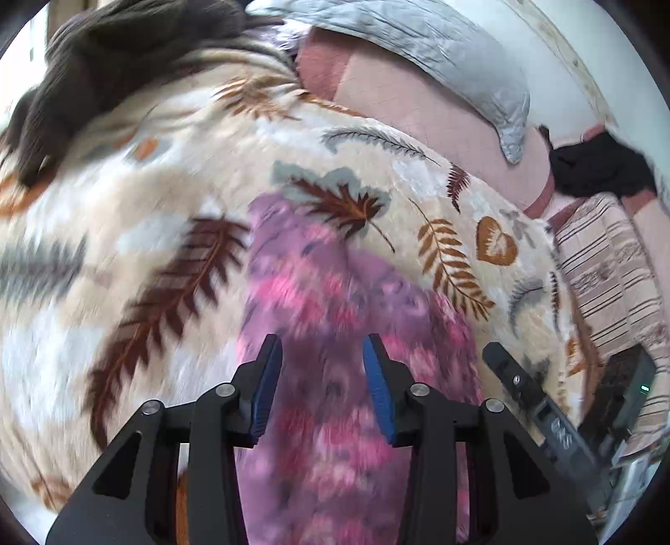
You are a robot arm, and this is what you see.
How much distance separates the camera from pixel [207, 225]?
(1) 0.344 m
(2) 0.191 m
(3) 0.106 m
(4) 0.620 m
(2) 0.191 m
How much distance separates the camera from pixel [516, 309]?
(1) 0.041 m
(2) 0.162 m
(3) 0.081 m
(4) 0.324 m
(4) 0.324 m
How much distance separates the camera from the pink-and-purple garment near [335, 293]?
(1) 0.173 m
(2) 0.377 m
(1) 0.173 m
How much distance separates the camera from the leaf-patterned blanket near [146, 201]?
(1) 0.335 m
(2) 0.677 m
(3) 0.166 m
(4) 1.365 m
(3) 0.166 m
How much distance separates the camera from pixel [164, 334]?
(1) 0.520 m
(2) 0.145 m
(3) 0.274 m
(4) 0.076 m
(2) 0.145 m
